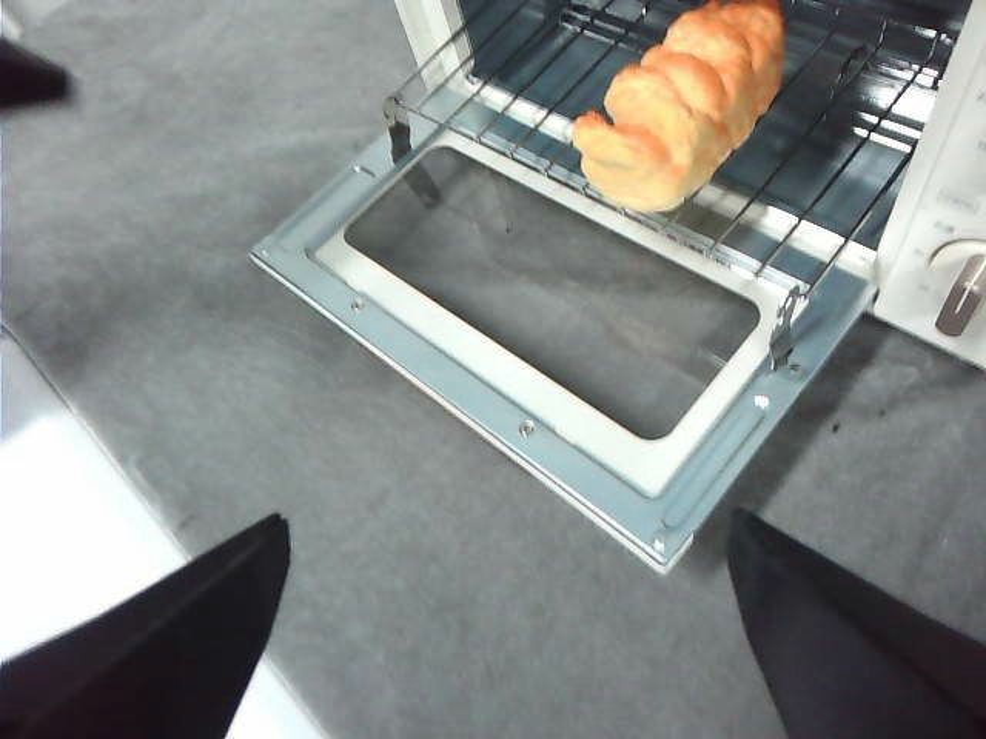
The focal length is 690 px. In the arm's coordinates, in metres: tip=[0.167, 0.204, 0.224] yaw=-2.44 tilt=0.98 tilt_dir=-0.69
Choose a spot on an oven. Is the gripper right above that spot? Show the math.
Oven: pixel (624, 347)
Going straight down, the gripper lands at: (626, 709)
Offset right in the picture ~ 0.016 m
Offset up in the picture ~ 0.177 m
Picture right, in the arm's axes = (cos(yaw), sin(yaw)) = (cos(-2.44), sin(-2.44)) = (-0.764, -0.645)
Picture up, in the arm's axes = (-sin(yaw), cos(yaw)) = (0.645, -0.764)
Move = offset right * picture right + offset up * picture up = 0.016 * (-0.764, -0.645) + 0.177 * (0.645, -0.764) = (0.102, -0.146) m
New position = tip + move = (0.167, 0.204) + (0.102, -0.146) = (0.269, 0.058) m
Distance to move = sqrt(0.102**2 + (-0.146)**2) = 0.178 m
Lined up (within 0.02 m)? 0.178 >= 0.02, so no
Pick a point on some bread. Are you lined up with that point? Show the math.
Bread: pixel (683, 107)
Going straight down, the gripper lands at: (626, 709)
Offset right in the picture ~ 0.054 m
Offset up in the picture ~ 0.208 m
Picture right, in the arm's axes = (cos(yaw), sin(yaw)) = (cos(-2.44), sin(-2.44)) = (-0.764, -0.645)
Picture up, in the arm's axes = (-sin(yaw), cos(yaw)) = (0.645, -0.764)
Move = offset right * picture right + offset up * picture up = 0.054 * (-0.764, -0.645) + 0.208 * (0.645, -0.764) = (0.093, -0.194) m
New position = tip + move = (0.167, 0.204) + (0.093, -0.194) = (0.260, 0.010) m
Distance to move = sqrt(0.093**2 + (-0.194)**2) = 0.215 m
Lined up (within 0.02 m)? 0.215 >= 0.02, so no
